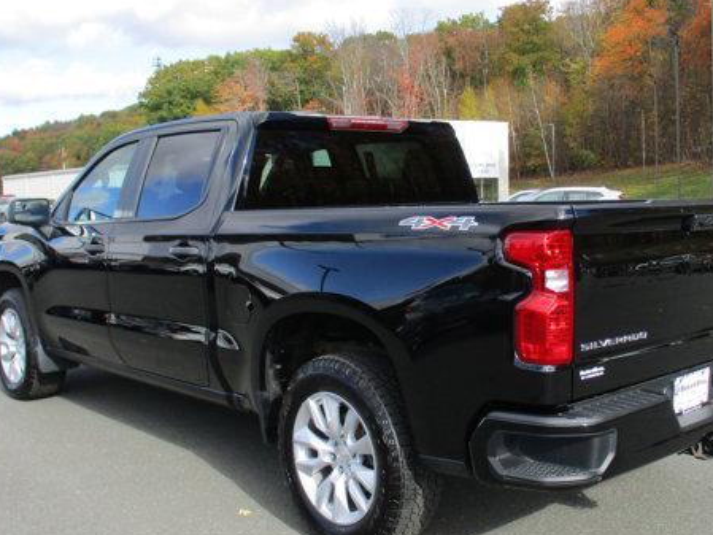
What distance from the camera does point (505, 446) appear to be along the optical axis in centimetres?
312

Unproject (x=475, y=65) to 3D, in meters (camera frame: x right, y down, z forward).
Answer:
(10.57, -17.91, 77.02)

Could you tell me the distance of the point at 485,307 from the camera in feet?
10.2

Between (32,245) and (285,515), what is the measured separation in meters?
3.01

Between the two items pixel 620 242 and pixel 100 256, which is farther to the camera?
pixel 100 256

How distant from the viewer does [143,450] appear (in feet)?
17.5

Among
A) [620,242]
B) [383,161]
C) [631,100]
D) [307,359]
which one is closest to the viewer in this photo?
[620,242]

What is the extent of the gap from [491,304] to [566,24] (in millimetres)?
72063

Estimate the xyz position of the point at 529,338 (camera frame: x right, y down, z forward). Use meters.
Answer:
(0.61, 0.25, 3.03)

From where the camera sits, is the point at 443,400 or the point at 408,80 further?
the point at 408,80

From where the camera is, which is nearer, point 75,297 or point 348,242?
point 348,242

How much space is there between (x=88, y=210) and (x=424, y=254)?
3.07 metres

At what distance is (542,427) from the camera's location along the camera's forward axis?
9.84ft

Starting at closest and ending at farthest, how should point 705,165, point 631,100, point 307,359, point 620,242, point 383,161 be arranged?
1. point 620,242
2. point 307,359
3. point 383,161
4. point 705,165
5. point 631,100

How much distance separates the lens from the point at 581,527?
3.93 meters

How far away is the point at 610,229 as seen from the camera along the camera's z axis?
318 centimetres

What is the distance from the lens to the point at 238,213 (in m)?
4.31

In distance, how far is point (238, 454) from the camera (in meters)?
5.19

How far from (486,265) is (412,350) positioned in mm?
467

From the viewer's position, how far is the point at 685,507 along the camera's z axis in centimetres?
411

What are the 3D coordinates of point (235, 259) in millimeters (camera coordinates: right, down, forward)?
(-574, -38, 4222)

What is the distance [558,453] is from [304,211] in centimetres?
161

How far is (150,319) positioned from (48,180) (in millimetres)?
58915
